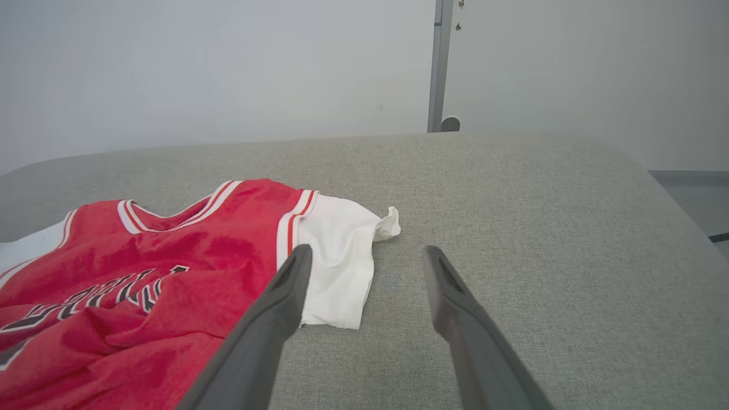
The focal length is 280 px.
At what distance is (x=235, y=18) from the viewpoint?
482mm

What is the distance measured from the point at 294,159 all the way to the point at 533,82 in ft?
1.791

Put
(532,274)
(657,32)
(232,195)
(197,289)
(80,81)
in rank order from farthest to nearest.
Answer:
(80,81), (657,32), (232,195), (532,274), (197,289)

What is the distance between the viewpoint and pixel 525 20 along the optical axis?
0.509 metres

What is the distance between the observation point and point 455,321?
0.249ft

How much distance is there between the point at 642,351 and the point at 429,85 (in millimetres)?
520

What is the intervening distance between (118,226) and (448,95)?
632mm

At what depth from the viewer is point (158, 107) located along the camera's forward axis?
615mm

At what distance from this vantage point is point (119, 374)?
15.5 centimetres

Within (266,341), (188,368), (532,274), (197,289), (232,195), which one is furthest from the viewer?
(232,195)

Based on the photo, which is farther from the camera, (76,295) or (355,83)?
(355,83)

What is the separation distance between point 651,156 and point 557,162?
24.10 inches

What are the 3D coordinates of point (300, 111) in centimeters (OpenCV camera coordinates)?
(-13.9, -24.9, 60.3)

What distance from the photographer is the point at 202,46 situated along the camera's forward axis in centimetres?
51.9

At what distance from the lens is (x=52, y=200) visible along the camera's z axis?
36.1 centimetres

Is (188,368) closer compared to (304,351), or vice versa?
(188,368)

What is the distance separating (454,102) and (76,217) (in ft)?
2.228

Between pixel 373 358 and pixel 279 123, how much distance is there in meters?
0.575

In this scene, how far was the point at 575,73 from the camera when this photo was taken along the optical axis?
0.565 m

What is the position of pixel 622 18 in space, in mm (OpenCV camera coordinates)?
(474, -386, 487)

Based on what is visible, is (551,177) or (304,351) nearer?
(304,351)

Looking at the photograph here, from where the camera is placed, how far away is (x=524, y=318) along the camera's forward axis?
0.205 m

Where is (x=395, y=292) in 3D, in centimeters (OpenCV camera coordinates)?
(2.4, 5.3, 22.6)
